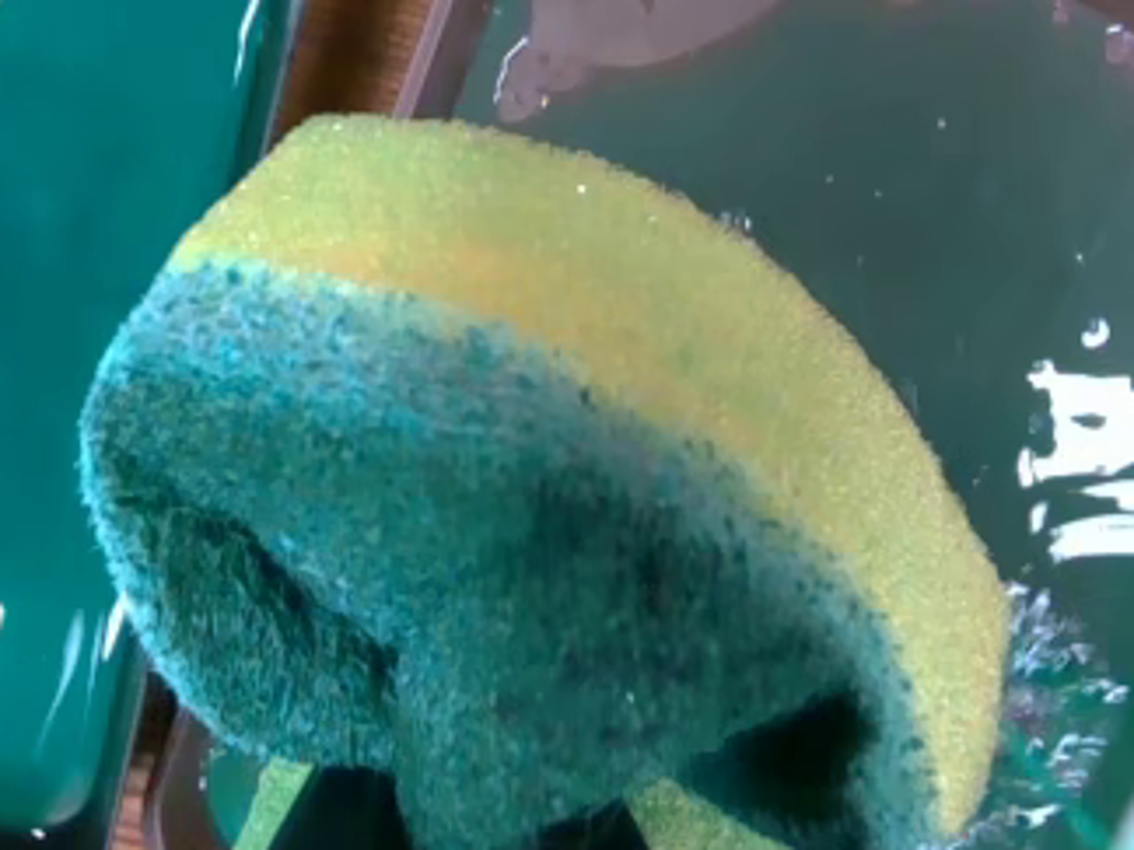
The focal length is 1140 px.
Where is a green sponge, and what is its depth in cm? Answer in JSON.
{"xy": [547, 554], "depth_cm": 6.9}
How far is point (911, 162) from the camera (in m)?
0.25
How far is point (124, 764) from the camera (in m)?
0.25
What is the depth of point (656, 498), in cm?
6.5
